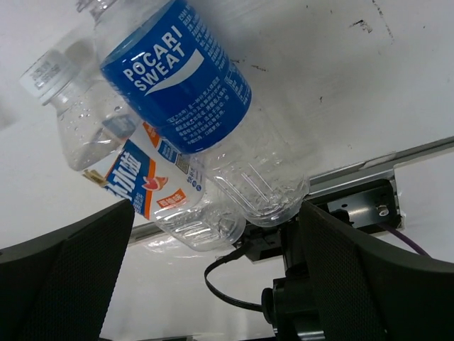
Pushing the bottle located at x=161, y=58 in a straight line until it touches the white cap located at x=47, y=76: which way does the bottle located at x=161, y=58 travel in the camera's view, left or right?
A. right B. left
B. left
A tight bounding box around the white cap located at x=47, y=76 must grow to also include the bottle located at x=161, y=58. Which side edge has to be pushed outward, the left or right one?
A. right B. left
A. right
